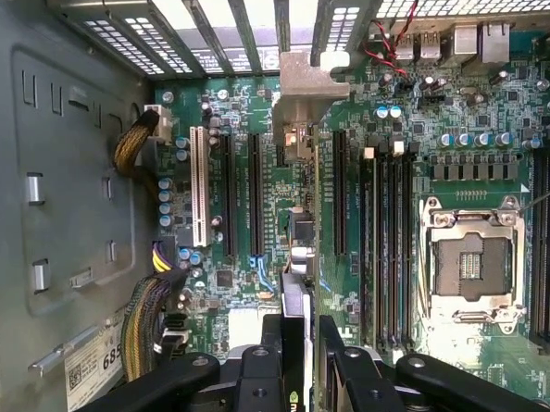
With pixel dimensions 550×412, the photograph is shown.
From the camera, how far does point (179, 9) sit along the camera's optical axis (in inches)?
6.83

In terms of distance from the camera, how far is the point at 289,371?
15.2 centimetres

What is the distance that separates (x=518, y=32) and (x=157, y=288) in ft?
0.934

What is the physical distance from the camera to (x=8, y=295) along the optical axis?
141 millimetres

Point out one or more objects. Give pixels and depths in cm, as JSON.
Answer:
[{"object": "silver end bracket", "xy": [311, 85], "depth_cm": 13.2}, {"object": "motherboard", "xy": [255, 256], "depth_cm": 27.2}, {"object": "cpu socket", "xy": [468, 267], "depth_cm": 26.7}]

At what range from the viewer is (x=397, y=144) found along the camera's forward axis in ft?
0.812

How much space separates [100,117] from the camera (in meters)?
0.211

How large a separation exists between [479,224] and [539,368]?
11.9cm

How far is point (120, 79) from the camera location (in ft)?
0.769

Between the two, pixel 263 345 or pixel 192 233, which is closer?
pixel 263 345

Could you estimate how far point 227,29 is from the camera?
196 millimetres

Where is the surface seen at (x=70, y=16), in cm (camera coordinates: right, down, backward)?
(-9.6, -8.9, -17.1)

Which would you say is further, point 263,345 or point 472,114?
point 472,114

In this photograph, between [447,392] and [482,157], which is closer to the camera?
[447,392]

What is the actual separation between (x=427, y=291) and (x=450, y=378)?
182 millimetres

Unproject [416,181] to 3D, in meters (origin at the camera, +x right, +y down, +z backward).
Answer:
(0.103, -0.017, -0.266)

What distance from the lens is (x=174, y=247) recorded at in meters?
0.272

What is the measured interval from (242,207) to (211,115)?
0.072 meters
